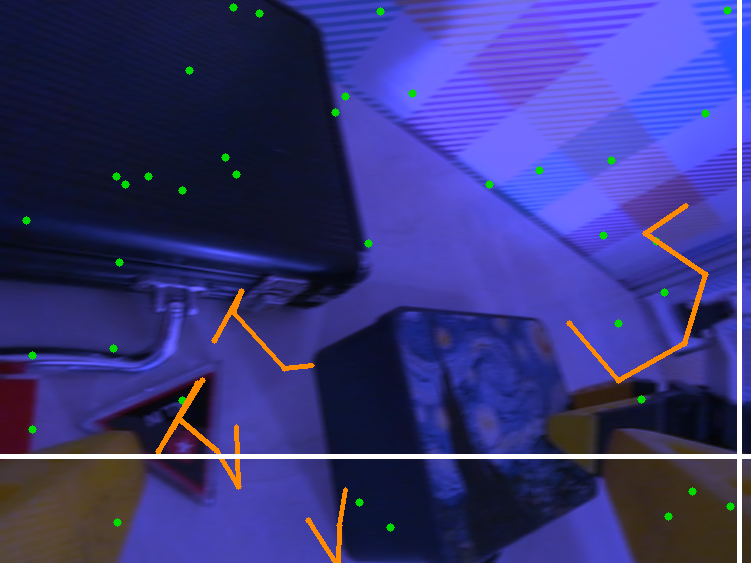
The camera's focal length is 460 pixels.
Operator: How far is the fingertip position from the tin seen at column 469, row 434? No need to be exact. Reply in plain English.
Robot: I estimate 17 centimetres.
